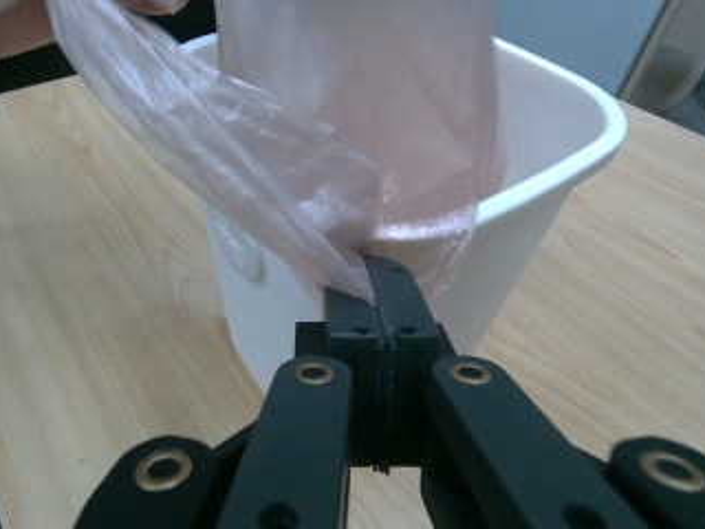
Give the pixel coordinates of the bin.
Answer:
(560, 142)

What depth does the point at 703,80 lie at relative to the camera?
1.89 m

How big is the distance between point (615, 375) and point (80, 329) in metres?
0.30

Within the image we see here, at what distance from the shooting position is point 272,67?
0.455ft

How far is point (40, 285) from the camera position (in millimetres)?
282

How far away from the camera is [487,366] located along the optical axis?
0.07m

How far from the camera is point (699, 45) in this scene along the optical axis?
51.33 inches

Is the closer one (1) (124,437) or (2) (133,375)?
(1) (124,437)

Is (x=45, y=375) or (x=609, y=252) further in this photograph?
(x=609, y=252)

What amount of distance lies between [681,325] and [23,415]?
377mm

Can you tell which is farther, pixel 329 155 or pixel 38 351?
pixel 38 351

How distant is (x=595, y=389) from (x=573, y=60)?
4.977 feet

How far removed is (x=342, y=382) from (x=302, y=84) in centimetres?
10.0

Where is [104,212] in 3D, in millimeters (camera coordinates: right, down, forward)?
(-178, -37, 330)

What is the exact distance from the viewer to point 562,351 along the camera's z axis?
28.4 cm

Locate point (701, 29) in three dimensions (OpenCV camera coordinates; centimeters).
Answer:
(89.1, -60.1, 128.3)

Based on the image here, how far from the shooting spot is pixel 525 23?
155.3 cm

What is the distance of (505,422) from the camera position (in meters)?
0.06
